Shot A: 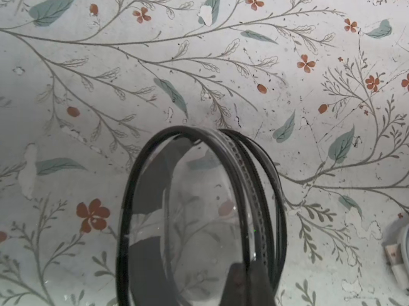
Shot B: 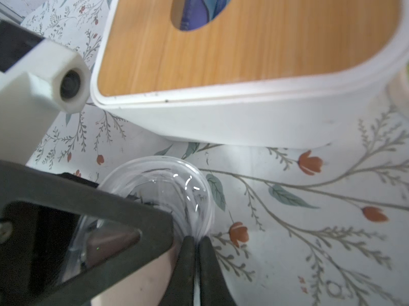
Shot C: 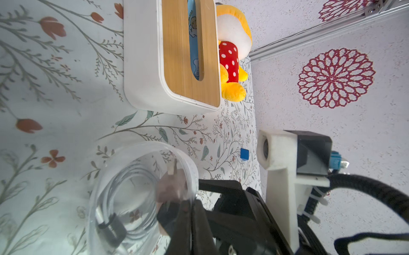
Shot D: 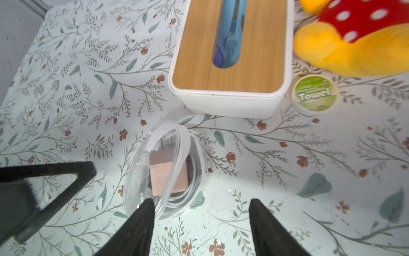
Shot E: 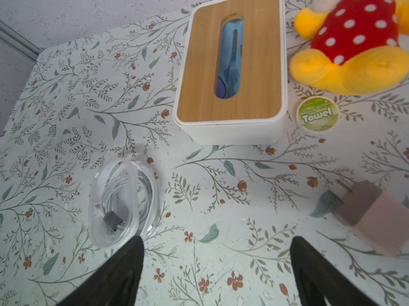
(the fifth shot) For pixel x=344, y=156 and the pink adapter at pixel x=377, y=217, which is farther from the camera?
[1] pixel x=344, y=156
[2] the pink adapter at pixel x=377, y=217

[1] pixel x=344, y=156

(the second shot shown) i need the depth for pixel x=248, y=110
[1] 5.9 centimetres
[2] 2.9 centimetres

[1] 5.9 centimetres

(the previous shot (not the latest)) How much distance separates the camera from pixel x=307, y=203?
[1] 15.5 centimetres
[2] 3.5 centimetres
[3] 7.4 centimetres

[1] 15.5 centimetres

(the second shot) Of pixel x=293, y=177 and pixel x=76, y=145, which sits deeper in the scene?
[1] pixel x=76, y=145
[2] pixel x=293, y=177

[1] pixel x=76, y=145

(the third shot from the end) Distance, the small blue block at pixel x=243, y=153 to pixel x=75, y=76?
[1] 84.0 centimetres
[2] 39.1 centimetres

[2] 39.1 centimetres

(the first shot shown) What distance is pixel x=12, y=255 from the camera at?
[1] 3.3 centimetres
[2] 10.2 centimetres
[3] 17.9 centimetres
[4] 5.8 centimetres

[3] 17.9 centimetres

